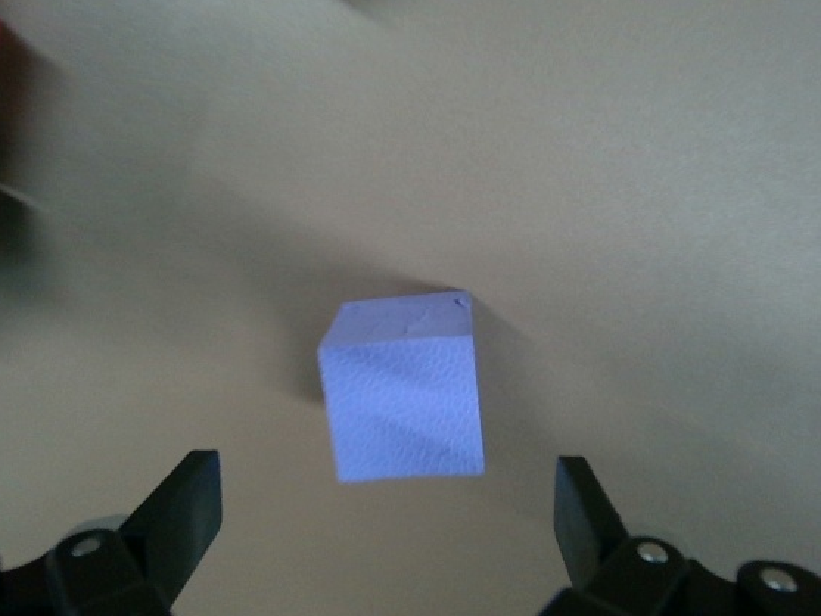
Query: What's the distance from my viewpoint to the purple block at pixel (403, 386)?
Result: 21.3 centimeters.
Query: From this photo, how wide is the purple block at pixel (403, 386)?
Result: 5.7 centimeters.
